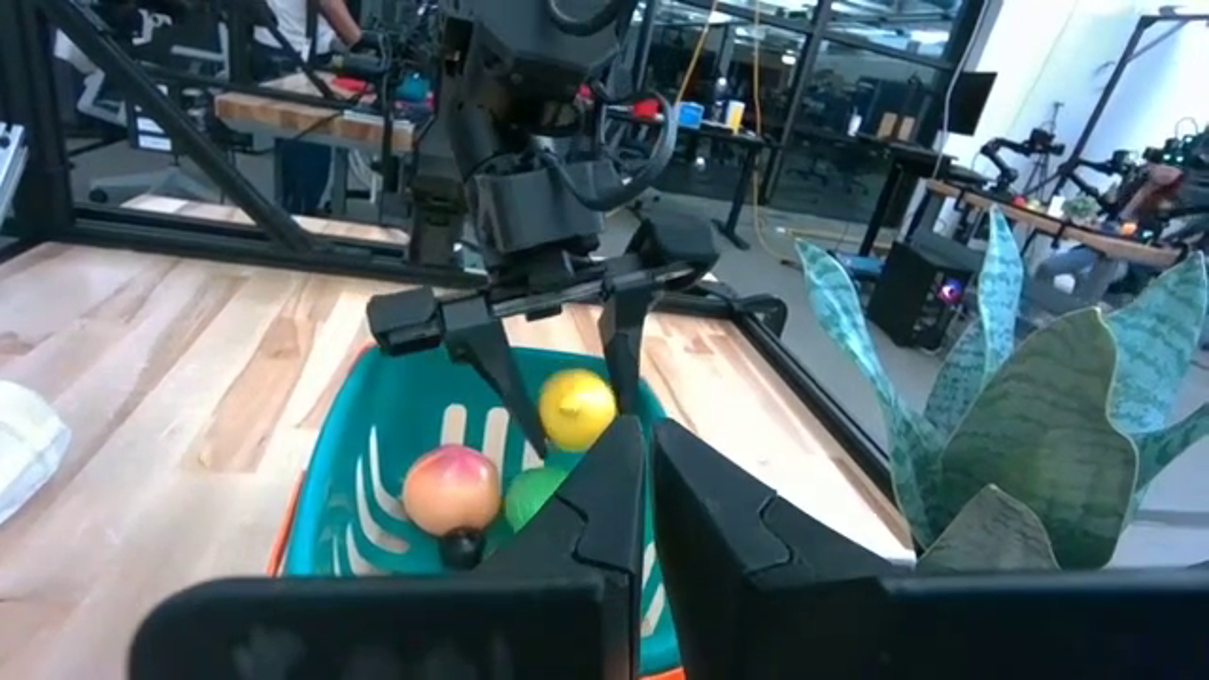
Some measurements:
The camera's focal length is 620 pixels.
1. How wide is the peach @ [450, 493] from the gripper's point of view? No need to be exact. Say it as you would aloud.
Sixty-five millimetres.
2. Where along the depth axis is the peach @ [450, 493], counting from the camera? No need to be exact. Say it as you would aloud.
Three hundred ninety-two millimetres.
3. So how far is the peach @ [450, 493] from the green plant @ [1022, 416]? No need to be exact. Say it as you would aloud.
Three hundred eight millimetres.
